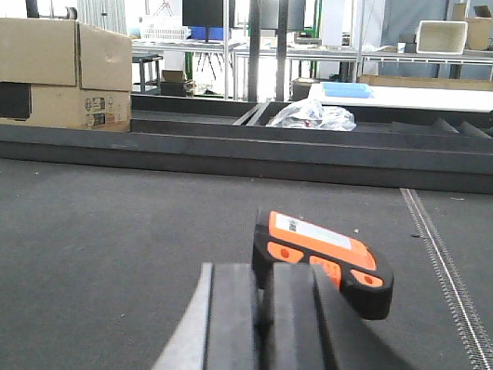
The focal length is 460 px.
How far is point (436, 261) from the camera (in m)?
0.649
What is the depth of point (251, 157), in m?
0.947
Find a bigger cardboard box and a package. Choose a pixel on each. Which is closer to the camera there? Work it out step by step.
Bigger cardboard box: at (36, 72), depth ≈ 97.4 cm
Package: at (305, 113), depth ≈ 168.5 cm
Comparison: 97.4 < 168.5
Answer: bigger cardboard box
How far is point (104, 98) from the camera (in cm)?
109.6
